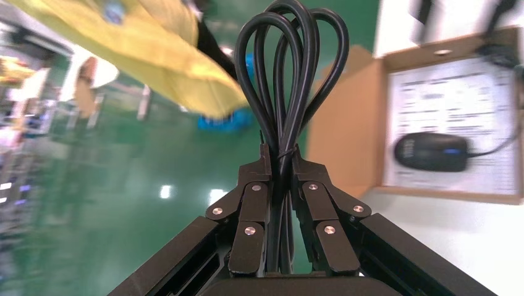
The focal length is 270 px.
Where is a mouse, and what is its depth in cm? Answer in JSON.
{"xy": [428, 151], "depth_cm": 40.8}
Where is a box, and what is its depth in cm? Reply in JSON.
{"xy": [348, 127], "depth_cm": 52.3}
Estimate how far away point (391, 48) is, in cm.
52.0
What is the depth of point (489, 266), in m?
0.359
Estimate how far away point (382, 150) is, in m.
0.470
